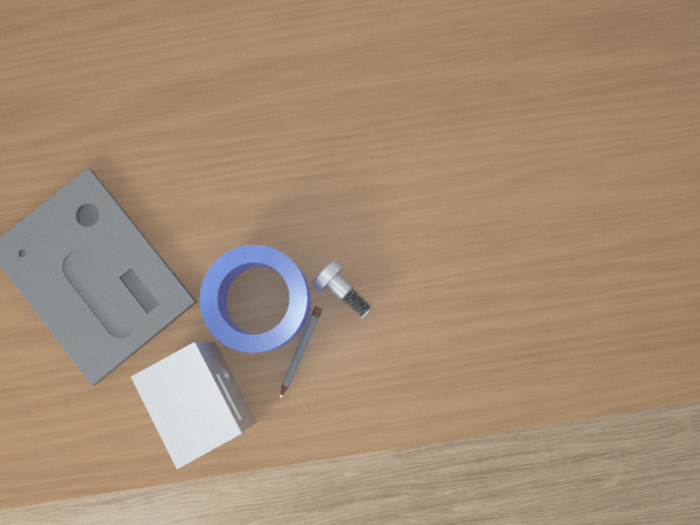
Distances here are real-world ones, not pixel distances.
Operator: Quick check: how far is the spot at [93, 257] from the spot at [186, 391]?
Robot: Approx. 206 millimeters.
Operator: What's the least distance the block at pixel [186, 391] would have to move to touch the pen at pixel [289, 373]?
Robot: Approx. 35 millimeters.
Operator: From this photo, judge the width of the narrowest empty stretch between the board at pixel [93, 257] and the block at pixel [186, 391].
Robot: Approx. 34 millimeters.
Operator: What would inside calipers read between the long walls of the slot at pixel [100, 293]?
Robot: Approx. 37 millimeters.
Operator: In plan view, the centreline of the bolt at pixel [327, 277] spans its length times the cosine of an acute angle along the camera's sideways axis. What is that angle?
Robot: Approx. 43 deg.
